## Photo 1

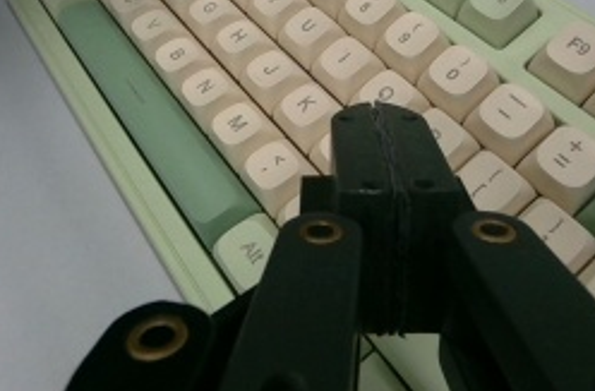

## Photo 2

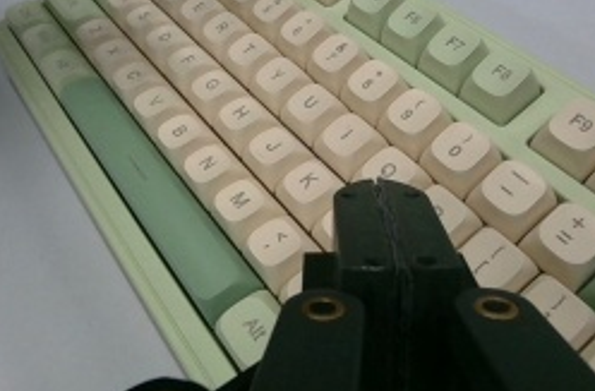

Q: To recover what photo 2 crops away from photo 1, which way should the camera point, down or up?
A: Down
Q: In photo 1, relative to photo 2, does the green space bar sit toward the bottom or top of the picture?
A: Top
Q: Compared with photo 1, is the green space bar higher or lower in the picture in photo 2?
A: Lower
